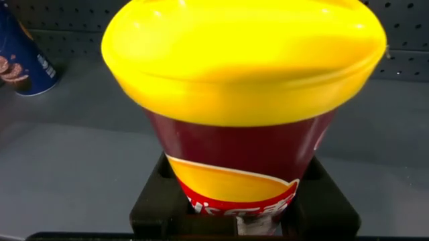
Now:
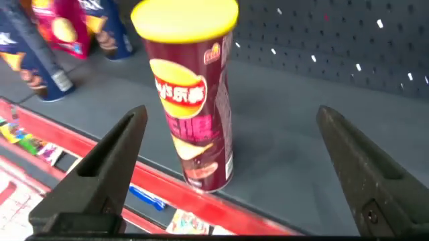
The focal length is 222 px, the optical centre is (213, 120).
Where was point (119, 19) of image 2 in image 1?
[21, 33]
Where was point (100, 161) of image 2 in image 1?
on the gripper
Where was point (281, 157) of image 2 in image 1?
hidden
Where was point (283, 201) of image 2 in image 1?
out of view
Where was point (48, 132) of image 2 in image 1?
out of view
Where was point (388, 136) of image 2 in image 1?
[411, 135]
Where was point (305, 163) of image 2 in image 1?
[347, 199]
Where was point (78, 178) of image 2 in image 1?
on the gripper
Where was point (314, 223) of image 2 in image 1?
out of view
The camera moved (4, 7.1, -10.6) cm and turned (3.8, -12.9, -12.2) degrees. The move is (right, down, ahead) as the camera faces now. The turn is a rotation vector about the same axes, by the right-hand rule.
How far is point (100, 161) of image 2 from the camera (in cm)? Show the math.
In image 1: it moves with the camera, so can't triangulate
Depth ≈ 8.6 cm
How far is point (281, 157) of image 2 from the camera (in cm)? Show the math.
In image 1: hidden, so can't triangulate
Depth ≈ 29.9 cm
